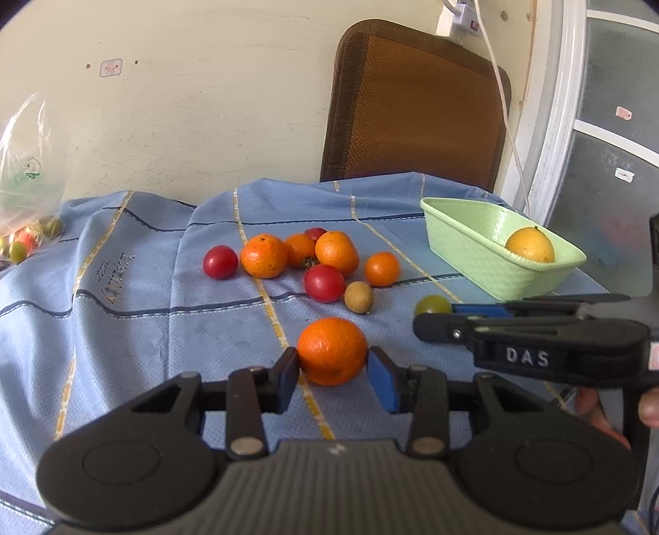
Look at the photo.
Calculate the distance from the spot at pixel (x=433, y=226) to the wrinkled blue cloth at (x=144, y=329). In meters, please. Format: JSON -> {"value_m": 0.284}
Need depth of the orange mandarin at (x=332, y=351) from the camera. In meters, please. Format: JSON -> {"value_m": 0.136}
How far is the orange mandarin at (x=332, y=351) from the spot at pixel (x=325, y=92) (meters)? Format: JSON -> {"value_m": 0.384}
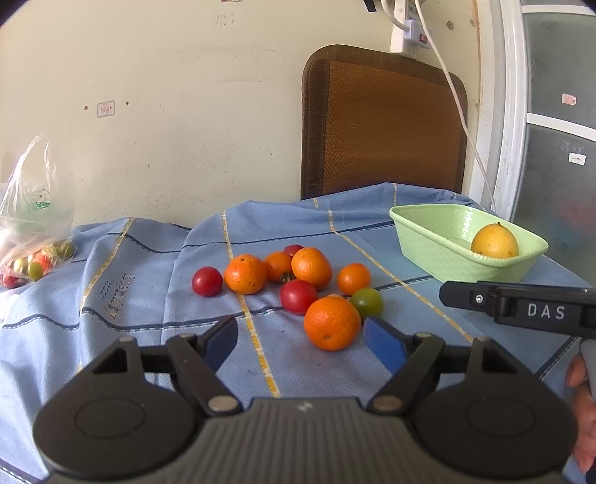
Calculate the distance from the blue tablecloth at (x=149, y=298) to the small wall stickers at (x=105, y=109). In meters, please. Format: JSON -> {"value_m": 0.315}
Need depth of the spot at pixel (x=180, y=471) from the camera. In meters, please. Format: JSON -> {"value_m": 0.035}
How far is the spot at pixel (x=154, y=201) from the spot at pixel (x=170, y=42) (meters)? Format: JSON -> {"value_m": 0.258}
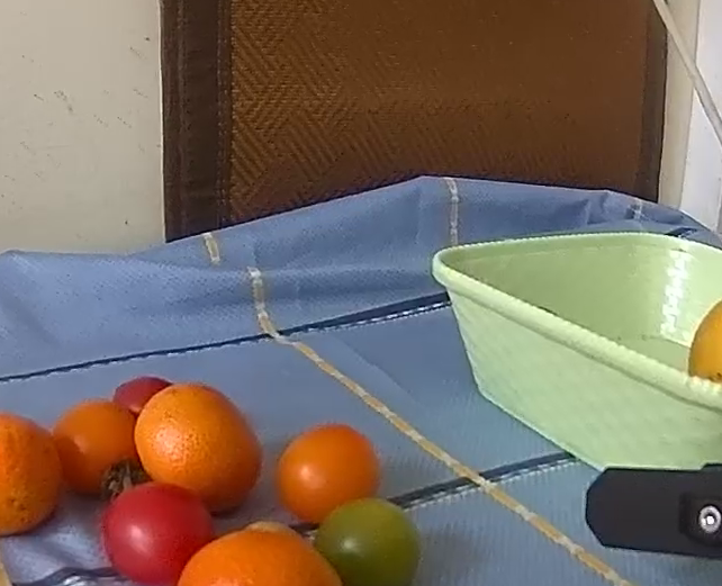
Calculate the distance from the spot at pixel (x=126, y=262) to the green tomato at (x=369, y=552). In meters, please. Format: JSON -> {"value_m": 0.239}
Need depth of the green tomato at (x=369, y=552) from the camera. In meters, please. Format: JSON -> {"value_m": 0.197}
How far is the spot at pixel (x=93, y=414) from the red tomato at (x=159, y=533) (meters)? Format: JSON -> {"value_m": 0.064}
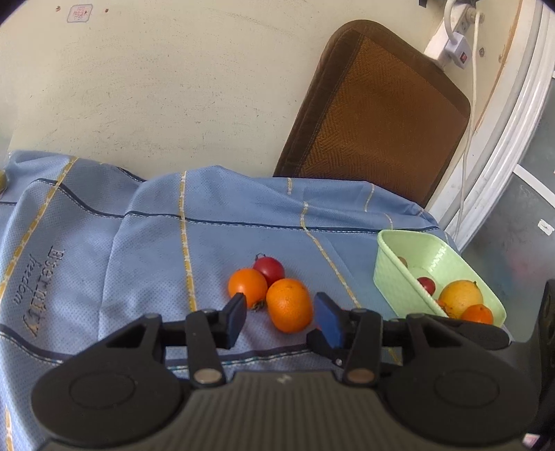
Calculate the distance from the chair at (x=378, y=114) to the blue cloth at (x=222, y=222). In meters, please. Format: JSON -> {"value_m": 0.271}
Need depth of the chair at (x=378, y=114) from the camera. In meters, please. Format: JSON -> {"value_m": 0.333}
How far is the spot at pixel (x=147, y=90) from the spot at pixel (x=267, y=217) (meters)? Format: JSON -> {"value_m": 0.219}
